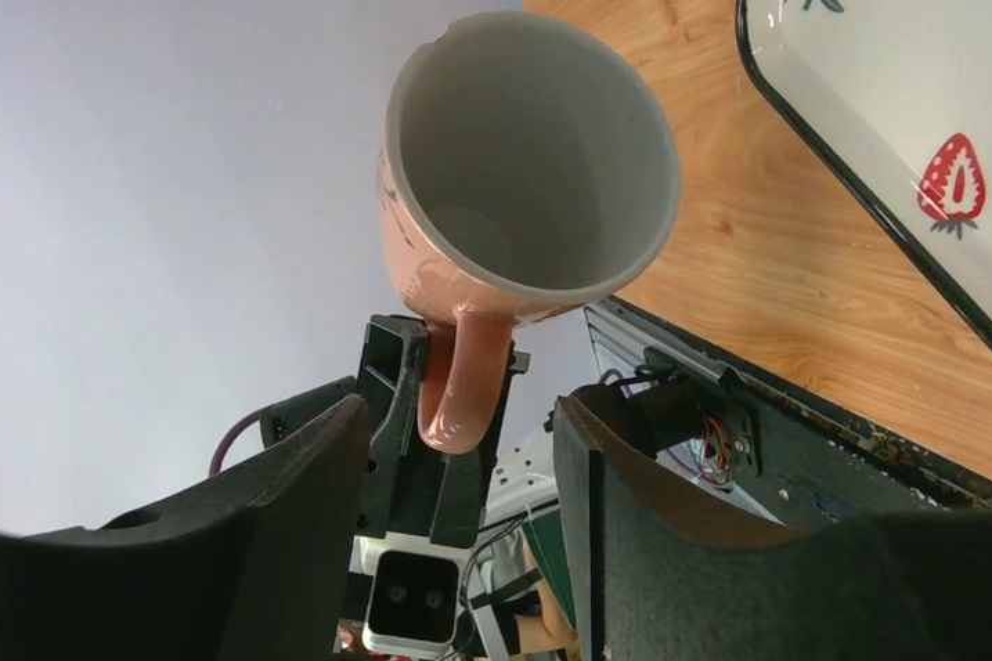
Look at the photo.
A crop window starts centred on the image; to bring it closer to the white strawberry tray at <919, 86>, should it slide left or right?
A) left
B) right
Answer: B
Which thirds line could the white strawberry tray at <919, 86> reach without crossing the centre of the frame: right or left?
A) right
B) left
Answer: A
